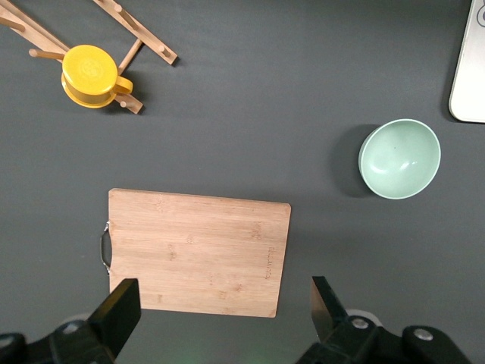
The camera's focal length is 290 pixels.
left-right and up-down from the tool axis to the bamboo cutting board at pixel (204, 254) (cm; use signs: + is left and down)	(6.6, 10.3)
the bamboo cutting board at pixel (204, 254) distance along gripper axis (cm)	38.6
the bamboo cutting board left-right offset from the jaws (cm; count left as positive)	6.6
